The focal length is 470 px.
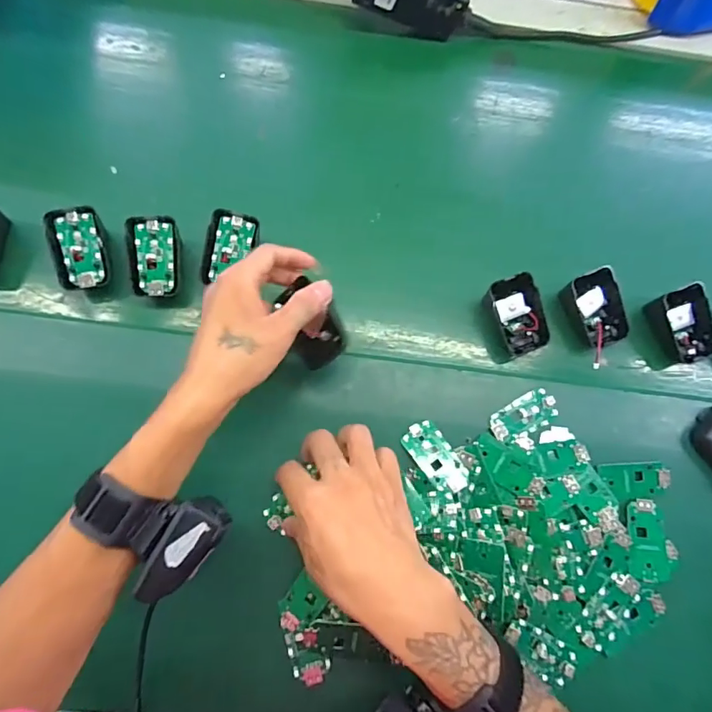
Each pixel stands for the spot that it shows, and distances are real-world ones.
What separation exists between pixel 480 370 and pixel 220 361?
233 millimetres

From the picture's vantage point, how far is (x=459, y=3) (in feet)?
1.583

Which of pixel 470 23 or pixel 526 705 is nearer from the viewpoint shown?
pixel 526 705

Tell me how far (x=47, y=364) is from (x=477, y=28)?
547 mm

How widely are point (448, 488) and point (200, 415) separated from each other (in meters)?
0.203

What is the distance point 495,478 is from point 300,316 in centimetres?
21.2

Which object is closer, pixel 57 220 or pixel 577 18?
pixel 57 220

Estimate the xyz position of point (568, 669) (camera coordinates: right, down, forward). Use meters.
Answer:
(0.168, 0.247, 0.374)

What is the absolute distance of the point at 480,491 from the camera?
0.396 m

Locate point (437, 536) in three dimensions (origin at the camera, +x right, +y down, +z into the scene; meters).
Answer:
(0.065, 0.143, 0.375)

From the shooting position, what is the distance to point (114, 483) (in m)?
0.300

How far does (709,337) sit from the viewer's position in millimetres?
425

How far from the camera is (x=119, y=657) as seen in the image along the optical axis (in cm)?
33.6

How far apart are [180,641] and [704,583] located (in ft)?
1.451

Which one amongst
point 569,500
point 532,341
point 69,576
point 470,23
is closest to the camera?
point 69,576

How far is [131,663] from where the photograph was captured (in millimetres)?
342

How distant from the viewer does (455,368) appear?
1.391ft

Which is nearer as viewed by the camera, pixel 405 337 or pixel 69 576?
pixel 69 576

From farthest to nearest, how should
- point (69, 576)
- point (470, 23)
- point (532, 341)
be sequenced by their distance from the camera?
point (470, 23)
point (532, 341)
point (69, 576)

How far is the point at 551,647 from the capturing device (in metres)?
0.377

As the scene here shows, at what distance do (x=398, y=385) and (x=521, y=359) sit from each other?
125mm

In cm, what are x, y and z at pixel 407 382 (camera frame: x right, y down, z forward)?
(4.6, 2.3, 41.8)

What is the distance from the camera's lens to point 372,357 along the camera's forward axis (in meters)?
0.419
